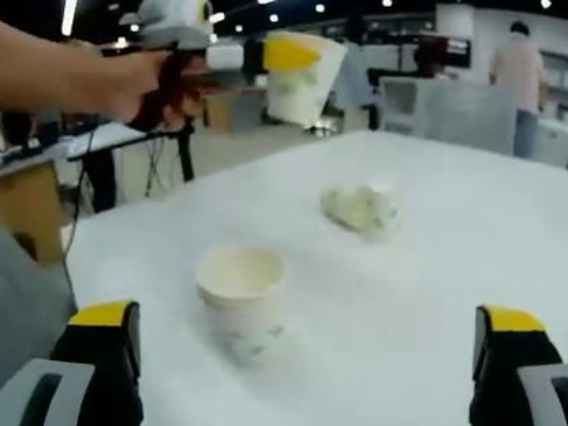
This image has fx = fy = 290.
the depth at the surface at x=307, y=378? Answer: 23.0 cm
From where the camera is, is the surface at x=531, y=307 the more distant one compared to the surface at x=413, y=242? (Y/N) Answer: N
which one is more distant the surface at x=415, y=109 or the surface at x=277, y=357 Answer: the surface at x=415, y=109
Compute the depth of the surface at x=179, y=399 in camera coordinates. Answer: 20.7 cm
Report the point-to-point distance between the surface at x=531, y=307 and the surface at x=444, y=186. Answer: 42.0 cm
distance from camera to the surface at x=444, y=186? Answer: 61.2 cm
